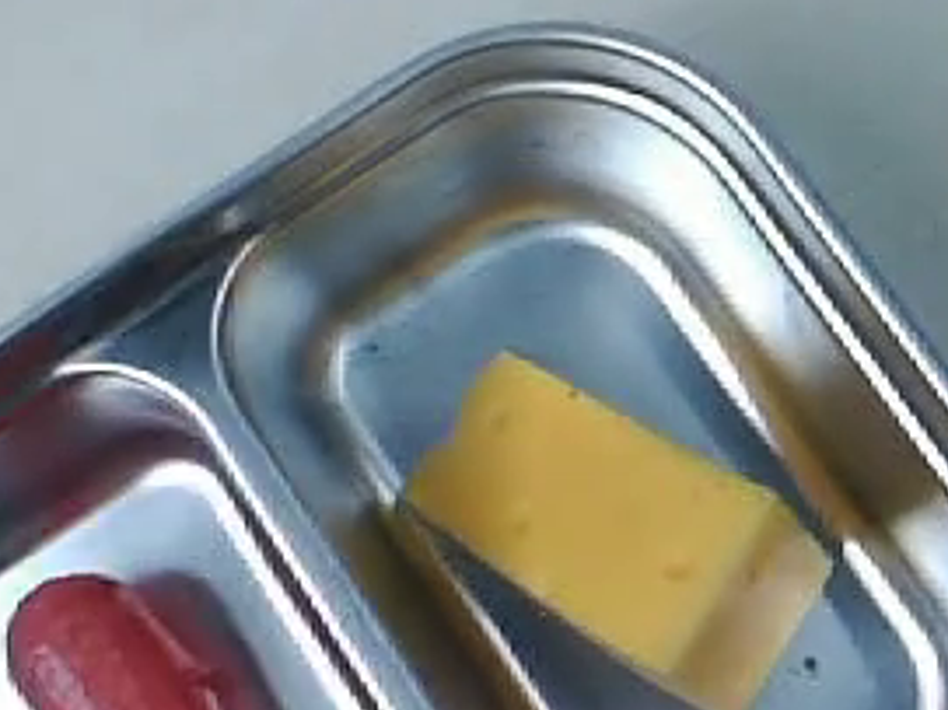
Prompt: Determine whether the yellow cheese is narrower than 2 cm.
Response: No.

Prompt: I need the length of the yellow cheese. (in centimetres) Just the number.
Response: 6.6

